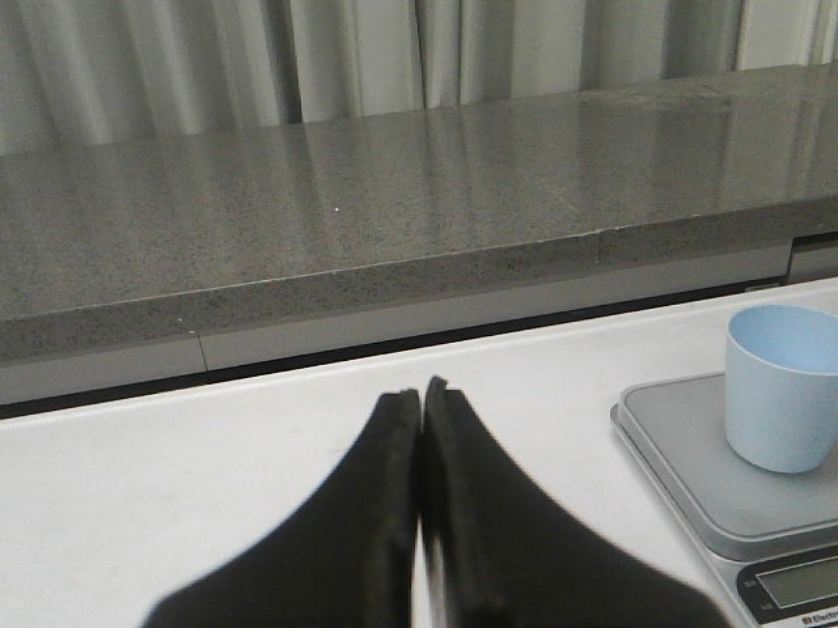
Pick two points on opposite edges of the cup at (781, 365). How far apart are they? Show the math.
Actual span ≈ 10.1 cm
Opposite edges: (781, 305), (781, 471)
Span in pixels = 471 − 305 = 166 px
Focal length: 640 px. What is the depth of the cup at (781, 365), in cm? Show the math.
Depth = focal length × actual span ÷ span in pixels = 640 × 10.1 ÷ 166 = 38.9 cm
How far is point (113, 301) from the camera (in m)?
0.537
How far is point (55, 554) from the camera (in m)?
0.420
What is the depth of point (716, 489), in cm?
38.4
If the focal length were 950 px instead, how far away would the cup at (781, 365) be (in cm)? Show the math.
Depth = focal length × actual span ÷ span in pixels = 950 × 10.1 ÷ 166 = 57.8 cm
